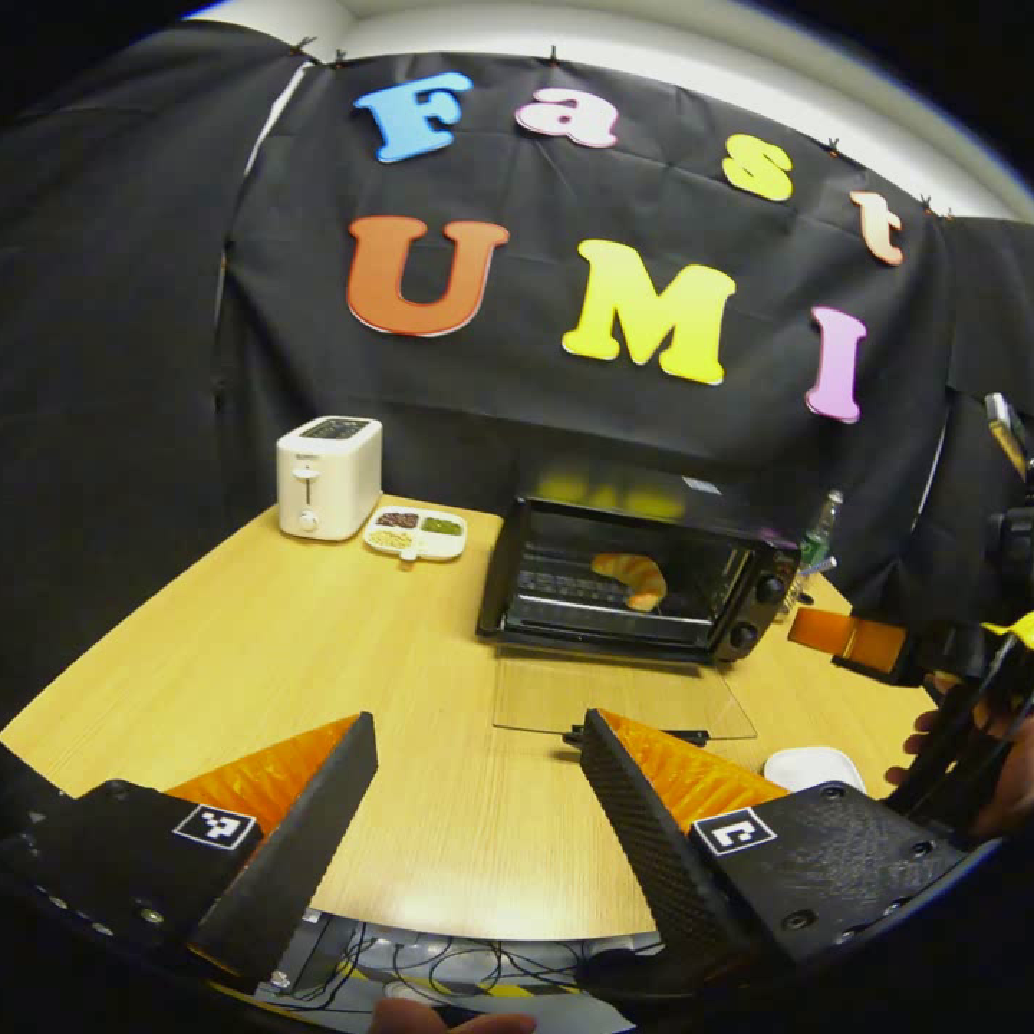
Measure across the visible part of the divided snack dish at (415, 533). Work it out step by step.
Physical span ≈ 14.4 cm
Opposite edges: (364, 530), (465, 538)
Span in the image = √((465 - 364)² + (538 - 530)²) = 101 px
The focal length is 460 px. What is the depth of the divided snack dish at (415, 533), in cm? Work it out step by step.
Depth = focal length × physical span / span in the image = 460 × 14.4 / 101 = 65.6 cm
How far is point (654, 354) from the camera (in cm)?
76.1
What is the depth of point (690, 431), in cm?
80.6
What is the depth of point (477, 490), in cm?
85.9
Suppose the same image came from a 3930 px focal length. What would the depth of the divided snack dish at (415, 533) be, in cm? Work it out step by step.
Depth = focal length × physical span / span in the image = 3930 × 14.4 / 101 = 560.3 cm
